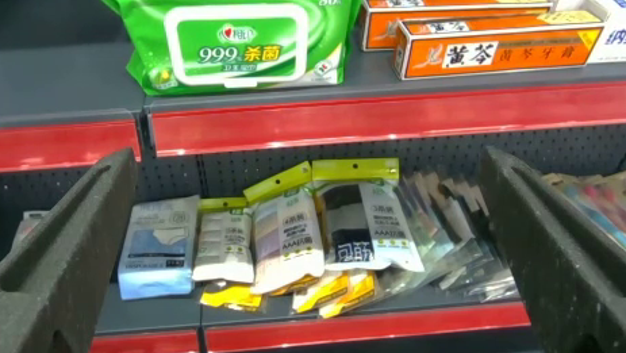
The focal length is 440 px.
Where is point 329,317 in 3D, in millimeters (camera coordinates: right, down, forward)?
(24, 217, 692)

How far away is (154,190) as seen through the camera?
31.83 inches

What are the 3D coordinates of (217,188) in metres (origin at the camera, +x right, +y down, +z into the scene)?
(-0.182, 0.024, 0.834)

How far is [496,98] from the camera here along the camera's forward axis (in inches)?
16.91

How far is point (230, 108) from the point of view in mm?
390

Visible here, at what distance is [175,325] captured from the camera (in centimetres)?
67.6

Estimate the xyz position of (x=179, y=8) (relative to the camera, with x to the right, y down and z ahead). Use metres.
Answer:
(-0.103, -0.130, 0.337)

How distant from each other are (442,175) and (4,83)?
0.74m

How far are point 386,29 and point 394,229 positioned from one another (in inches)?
13.73

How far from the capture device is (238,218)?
784 mm

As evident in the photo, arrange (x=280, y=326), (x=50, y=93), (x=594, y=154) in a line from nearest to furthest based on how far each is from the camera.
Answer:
(x=50, y=93)
(x=280, y=326)
(x=594, y=154)

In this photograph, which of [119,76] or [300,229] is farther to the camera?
[300,229]

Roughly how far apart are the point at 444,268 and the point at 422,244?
0.05 m

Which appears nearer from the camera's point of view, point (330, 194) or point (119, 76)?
point (119, 76)

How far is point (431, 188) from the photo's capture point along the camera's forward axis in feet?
2.81

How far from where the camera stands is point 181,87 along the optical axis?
0.39 m

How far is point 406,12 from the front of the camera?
0.44m

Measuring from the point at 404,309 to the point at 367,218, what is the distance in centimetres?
14.9

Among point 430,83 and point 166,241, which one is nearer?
point 430,83

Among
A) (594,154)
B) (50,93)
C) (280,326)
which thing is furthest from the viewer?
(594,154)

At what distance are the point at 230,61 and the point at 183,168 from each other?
46.6cm

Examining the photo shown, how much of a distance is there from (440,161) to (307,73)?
55.6 cm

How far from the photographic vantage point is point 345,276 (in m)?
0.68
